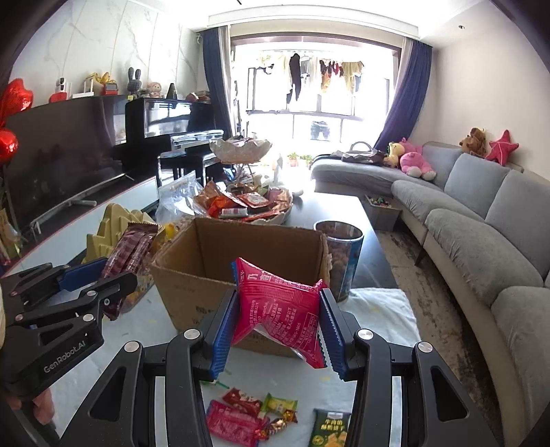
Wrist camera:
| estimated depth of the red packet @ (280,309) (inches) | 4.0 |
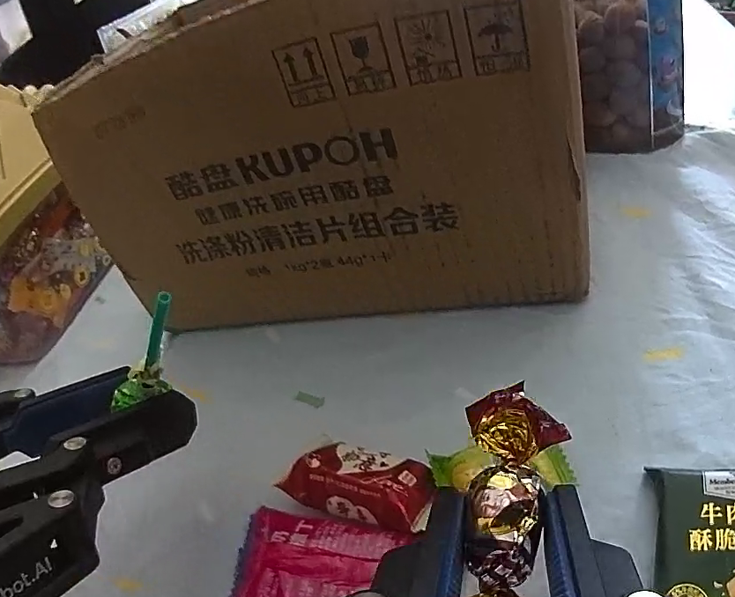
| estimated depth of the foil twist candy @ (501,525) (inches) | 3.8 |
